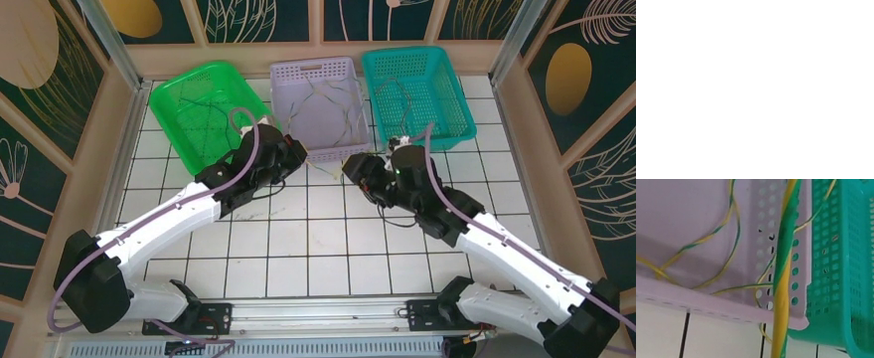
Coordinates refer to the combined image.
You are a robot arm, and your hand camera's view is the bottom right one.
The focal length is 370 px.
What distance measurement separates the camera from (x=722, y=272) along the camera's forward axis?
1.209ft

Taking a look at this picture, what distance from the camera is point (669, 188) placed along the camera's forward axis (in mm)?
351

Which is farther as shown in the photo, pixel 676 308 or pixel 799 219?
pixel 799 219

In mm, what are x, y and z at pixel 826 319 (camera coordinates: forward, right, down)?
(358, 71, 51)

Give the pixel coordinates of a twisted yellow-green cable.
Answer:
(783, 271)

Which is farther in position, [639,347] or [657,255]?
[657,255]

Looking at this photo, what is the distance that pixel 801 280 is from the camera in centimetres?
34.0

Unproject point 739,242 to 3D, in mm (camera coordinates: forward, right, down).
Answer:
(398, -17, -27)

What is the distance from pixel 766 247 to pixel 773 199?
0.055 meters

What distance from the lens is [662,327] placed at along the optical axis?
31.3cm

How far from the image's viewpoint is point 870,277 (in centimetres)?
58.2

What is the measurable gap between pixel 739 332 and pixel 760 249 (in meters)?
0.090

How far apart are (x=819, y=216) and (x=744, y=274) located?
0.333ft

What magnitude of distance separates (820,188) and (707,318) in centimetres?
18.8

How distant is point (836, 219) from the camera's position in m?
0.371

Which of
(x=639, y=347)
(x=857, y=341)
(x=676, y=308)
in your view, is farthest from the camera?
(x=857, y=341)

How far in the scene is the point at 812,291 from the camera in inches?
15.17

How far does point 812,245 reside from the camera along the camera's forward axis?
1.306 feet
